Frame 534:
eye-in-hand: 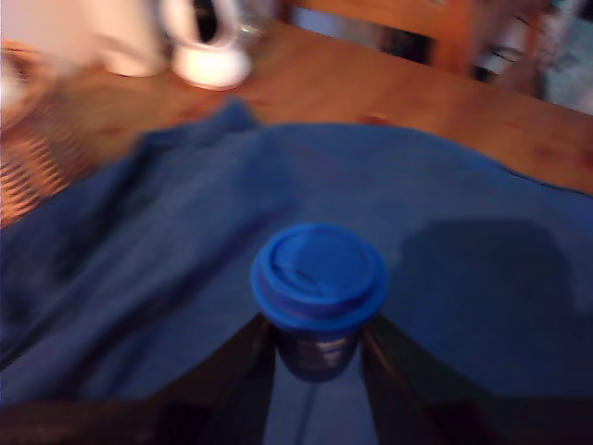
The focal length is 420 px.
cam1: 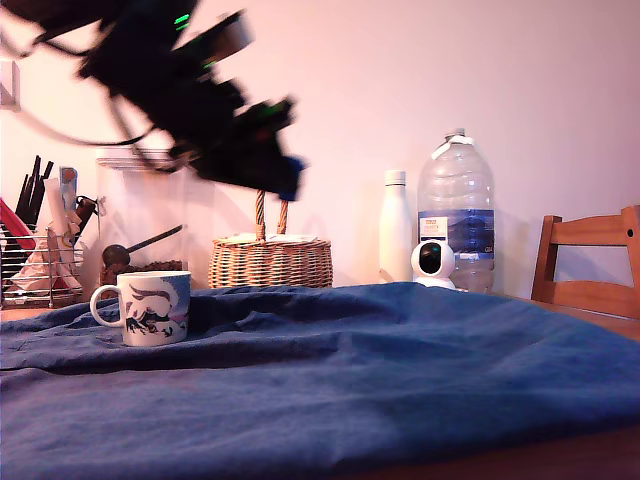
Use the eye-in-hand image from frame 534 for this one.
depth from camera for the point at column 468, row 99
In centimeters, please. 50.6 centimeters
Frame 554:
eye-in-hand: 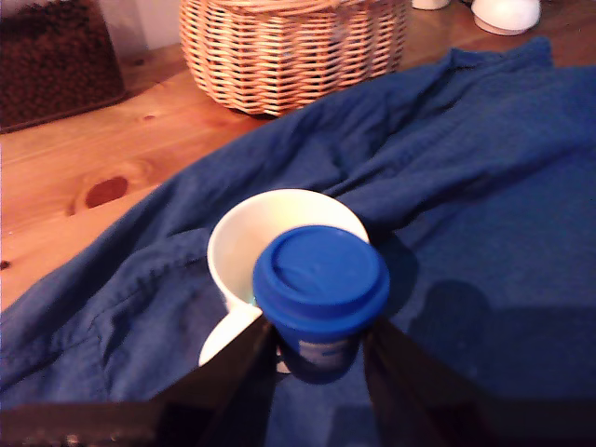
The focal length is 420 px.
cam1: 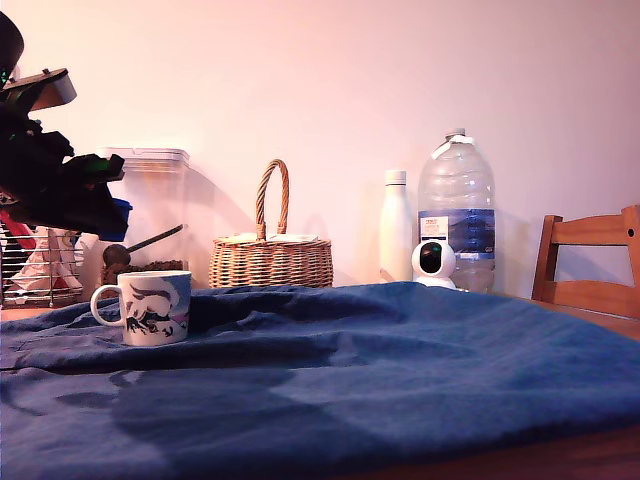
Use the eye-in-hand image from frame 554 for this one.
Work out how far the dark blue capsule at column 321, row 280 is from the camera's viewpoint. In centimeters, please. 10.3 centimeters
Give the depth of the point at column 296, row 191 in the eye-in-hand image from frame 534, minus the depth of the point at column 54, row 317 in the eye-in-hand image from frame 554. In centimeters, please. 12.1 centimeters
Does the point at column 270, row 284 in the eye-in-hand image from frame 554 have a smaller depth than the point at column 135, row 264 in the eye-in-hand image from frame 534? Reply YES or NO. YES
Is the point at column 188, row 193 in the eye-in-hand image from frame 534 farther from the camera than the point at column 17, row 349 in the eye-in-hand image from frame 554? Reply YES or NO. YES
